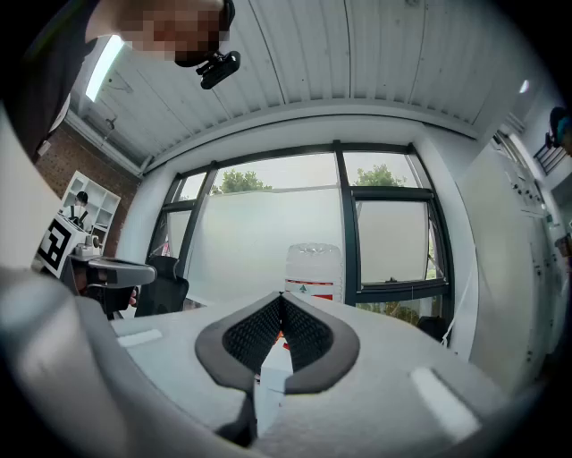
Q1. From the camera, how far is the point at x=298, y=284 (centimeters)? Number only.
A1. 48.1

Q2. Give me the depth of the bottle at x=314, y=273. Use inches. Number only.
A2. 18.6

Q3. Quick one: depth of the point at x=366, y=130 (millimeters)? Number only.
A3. 1100

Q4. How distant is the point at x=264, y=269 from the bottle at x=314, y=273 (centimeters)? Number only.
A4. 73.9

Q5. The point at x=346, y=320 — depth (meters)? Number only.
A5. 0.064

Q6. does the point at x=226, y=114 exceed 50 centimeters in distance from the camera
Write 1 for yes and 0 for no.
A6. 1

